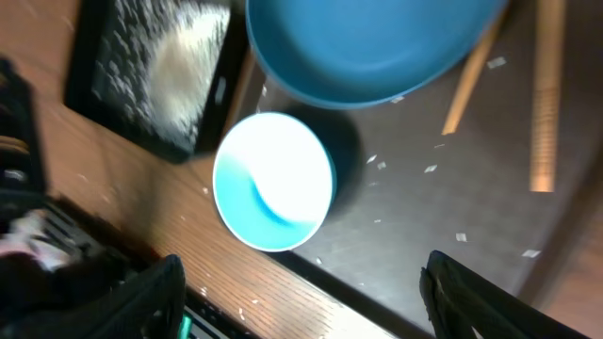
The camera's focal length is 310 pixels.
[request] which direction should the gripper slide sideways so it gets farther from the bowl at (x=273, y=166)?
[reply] Right.
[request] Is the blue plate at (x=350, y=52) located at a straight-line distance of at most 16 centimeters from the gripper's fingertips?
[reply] No.
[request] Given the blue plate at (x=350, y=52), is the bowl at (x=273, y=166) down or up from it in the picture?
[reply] Down.
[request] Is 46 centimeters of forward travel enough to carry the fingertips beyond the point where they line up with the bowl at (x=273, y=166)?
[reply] Yes.
